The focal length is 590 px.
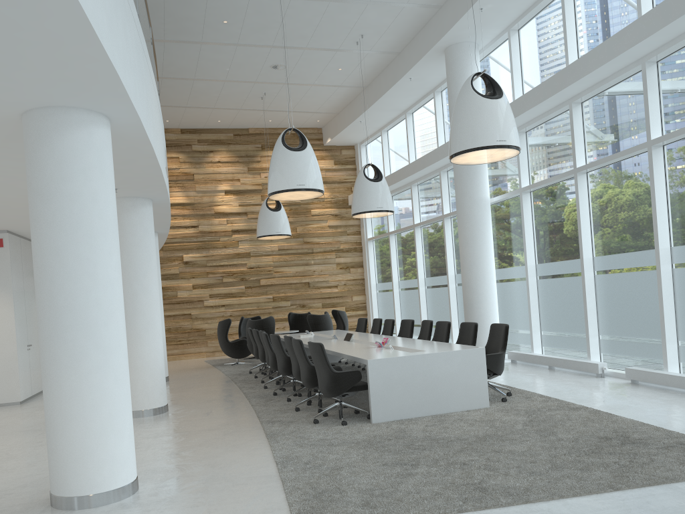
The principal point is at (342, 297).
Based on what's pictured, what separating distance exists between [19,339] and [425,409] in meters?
7.78

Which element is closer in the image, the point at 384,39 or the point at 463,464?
the point at 463,464

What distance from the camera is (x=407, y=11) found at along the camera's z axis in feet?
36.3

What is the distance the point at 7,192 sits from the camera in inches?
293

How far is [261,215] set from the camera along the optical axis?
14700mm

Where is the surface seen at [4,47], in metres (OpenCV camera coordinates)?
(-2.00, -1.48, 3.51)

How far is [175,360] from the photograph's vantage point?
672 inches

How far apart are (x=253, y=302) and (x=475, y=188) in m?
8.47

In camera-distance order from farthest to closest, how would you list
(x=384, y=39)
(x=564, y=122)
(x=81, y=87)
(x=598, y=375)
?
(x=384, y=39), (x=564, y=122), (x=598, y=375), (x=81, y=87)

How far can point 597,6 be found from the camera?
8.74 metres

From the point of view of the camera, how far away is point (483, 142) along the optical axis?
276 inches

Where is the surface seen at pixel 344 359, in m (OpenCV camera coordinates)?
(0.04, 1.43, 13.79)

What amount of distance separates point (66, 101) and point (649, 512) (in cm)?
494

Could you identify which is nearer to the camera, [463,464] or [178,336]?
[463,464]

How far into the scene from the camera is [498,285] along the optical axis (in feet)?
39.7

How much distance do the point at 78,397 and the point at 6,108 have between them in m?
2.27

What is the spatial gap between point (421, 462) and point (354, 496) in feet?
3.03

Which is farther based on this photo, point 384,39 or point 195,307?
point 195,307

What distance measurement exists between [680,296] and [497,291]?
4.69 metres

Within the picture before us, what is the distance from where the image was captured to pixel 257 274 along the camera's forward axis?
58.0 feet

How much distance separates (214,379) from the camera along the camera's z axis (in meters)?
12.0

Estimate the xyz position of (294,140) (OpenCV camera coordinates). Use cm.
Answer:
(-148, -480, 1805)

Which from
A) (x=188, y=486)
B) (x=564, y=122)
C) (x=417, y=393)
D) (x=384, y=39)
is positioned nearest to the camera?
(x=188, y=486)
